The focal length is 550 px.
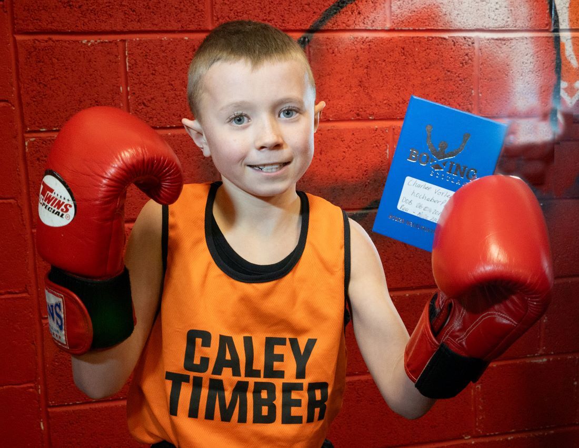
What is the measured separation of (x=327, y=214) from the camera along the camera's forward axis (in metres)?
1.14

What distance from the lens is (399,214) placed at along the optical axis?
62.7 inches

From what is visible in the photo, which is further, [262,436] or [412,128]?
[412,128]

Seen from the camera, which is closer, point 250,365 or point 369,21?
point 250,365

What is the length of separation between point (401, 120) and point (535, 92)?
42cm

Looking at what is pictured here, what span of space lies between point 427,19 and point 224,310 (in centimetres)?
103

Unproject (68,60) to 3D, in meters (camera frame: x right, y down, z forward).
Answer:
(-0.56, -0.41, 1.39)

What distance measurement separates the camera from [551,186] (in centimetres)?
169

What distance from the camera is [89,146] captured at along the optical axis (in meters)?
0.87

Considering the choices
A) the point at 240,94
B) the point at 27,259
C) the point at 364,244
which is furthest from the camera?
the point at 27,259

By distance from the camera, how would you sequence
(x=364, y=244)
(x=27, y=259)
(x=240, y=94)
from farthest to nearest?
(x=27, y=259)
(x=364, y=244)
(x=240, y=94)

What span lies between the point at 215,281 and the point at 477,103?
39.4 inches

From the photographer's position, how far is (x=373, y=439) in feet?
5.68

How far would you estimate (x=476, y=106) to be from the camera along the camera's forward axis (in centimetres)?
160

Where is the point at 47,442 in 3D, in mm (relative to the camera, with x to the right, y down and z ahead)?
(-689, 622, 1562)

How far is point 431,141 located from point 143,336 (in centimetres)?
95

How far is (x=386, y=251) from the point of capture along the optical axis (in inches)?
64.2

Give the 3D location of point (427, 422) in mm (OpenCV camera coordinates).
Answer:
(444, 640, 1763)

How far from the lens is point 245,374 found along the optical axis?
103cm

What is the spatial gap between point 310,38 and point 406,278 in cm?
74

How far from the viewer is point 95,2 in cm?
138

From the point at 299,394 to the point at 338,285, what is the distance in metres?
0.22
